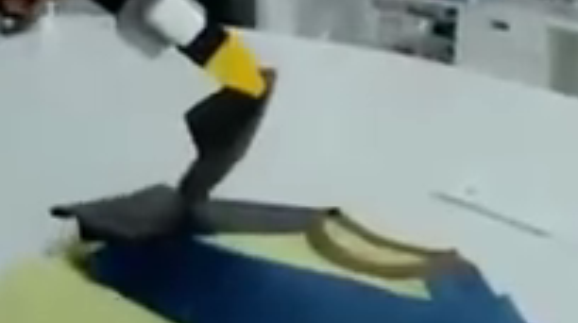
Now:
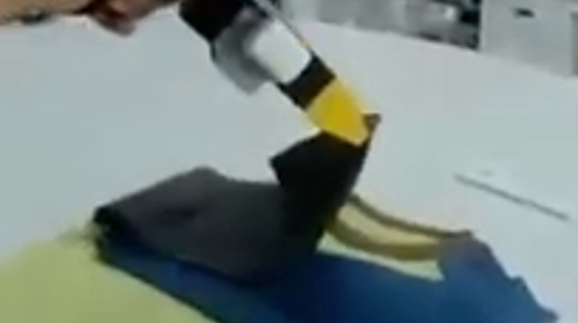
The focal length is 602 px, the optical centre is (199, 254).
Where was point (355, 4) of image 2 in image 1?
[331, 17]
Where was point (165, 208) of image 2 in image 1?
[145, 222]
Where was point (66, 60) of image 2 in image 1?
[45, 73]
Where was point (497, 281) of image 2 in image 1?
[485, 300]
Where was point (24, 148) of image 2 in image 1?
[6, 163]
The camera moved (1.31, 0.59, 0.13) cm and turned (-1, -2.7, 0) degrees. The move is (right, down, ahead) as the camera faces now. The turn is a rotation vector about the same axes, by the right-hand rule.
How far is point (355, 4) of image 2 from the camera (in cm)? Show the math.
In image 1: (331, 17)
Lens distortion: too large to triangulate
Estimated depth ≈ 298.6 cm
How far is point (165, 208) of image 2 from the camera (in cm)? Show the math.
In image 1: (145, 222)
Lens distortion: small
With the camera's turn undone = (145, 222) rotated by (1, 2.7, 0) degrees = (173, 212)
Shift in x = 173 - 165 = 8 px, too small to triangulate
Estimated depth ≈ 50.5 cm
